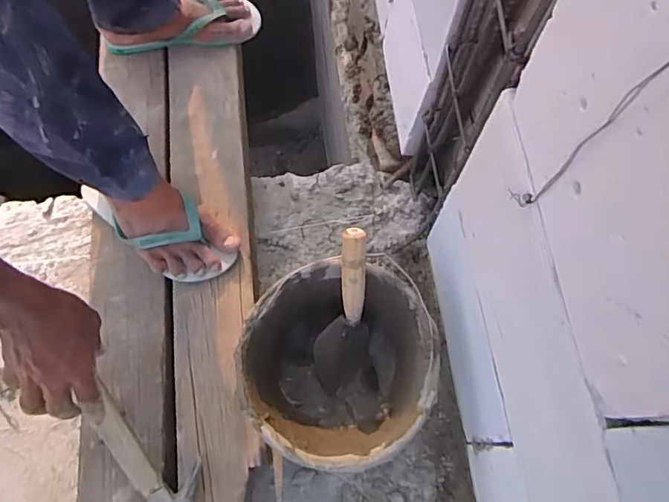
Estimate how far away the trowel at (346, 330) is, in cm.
70.9
